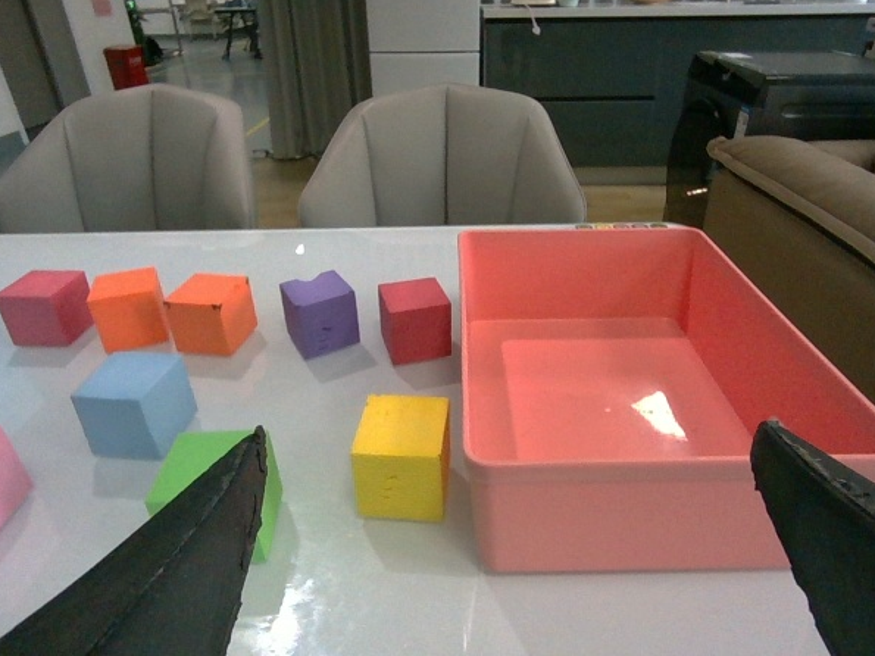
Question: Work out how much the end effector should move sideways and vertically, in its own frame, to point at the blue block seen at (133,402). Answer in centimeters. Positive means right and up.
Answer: (-23, -20)

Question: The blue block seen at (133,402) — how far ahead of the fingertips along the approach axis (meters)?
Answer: 0.26

